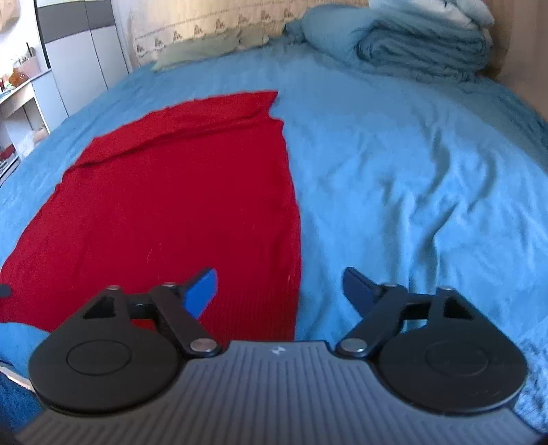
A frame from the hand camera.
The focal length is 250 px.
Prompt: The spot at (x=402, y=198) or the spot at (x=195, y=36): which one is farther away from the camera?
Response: The spot at (x=195, y=36).

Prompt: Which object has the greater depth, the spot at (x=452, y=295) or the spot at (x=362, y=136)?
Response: The spot at (x=362, y=136).

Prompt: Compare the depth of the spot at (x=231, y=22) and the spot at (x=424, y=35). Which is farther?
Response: The spot at (x=231, y=22).

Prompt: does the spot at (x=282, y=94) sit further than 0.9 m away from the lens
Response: No.

